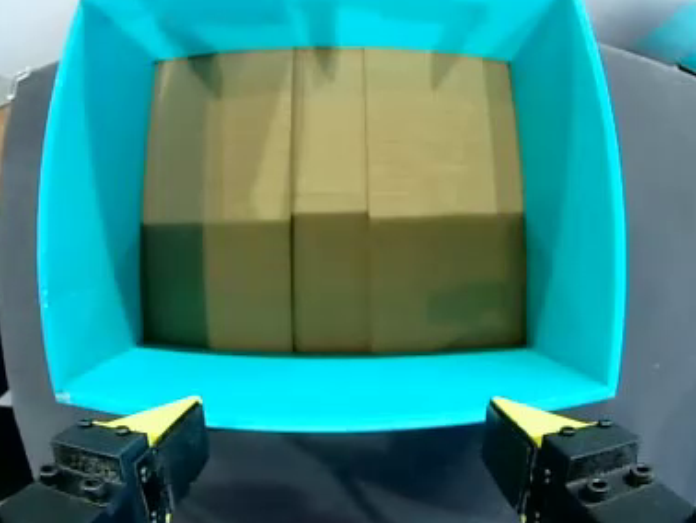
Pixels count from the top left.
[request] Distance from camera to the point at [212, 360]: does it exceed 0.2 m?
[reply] yes
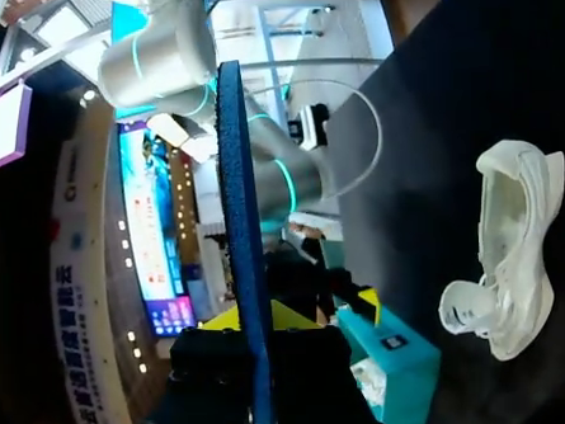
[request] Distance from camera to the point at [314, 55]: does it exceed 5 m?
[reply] no
